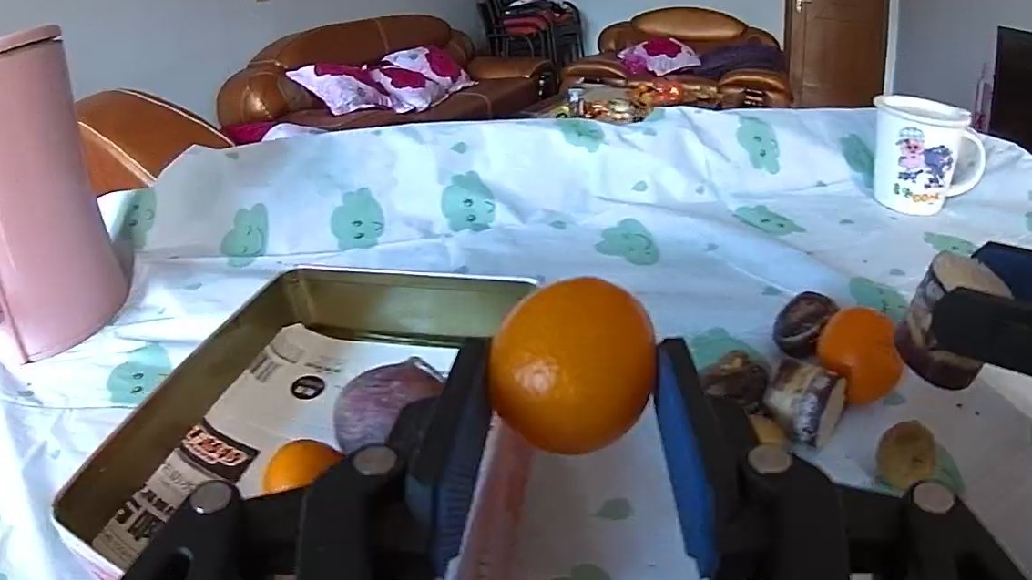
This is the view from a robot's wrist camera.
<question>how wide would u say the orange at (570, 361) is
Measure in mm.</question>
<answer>34</answer>
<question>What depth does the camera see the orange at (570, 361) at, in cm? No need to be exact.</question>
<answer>10</answer>
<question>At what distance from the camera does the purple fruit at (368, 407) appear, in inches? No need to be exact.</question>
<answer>7</answer>
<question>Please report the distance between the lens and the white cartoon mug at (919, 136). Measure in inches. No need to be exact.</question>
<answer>17</answer>
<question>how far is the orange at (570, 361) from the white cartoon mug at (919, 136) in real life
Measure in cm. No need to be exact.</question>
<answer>45</answer>
